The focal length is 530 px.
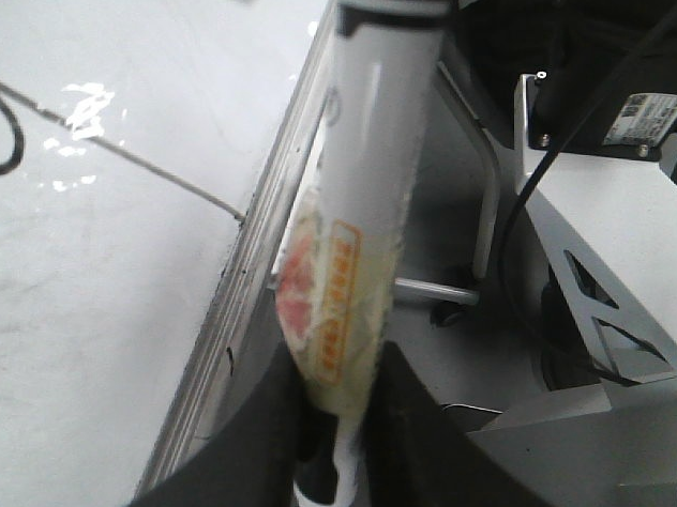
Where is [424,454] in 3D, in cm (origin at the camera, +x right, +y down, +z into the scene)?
(1.2, 2.8, 7.5)

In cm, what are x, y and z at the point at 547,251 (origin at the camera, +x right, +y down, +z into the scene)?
(16.8, -0.1, 42.6)

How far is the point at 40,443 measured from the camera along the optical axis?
0.175 metres

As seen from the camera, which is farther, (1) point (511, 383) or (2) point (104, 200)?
(1) point (511, 383)

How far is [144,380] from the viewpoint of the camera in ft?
0.660

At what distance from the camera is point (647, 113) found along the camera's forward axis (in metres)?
0.357

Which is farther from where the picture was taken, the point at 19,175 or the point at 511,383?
the point at 511,383

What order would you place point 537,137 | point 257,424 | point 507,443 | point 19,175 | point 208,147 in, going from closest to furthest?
point 257,424 → point 19,175 → point 208,147 → point 537,137 → point 507,443

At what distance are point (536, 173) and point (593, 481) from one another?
0.330 meters

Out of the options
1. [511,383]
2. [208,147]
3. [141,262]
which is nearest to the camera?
[141,262]

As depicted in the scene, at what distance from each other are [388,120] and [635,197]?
1.288 feet

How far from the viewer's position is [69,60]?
206mm

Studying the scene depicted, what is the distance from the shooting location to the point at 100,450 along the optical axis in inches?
7.32

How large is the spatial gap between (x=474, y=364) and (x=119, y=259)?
3.443 ft

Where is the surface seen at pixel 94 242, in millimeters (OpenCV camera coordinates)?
(-90, -4, 197)

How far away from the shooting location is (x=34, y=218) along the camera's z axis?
0.185m

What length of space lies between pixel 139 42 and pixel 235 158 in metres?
0.064

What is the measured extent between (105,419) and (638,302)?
0.357 m

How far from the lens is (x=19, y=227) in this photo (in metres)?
0.181

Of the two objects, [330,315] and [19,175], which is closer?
[330,315]

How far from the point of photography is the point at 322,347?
86mm

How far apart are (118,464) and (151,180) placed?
108 mm

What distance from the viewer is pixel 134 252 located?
207mm
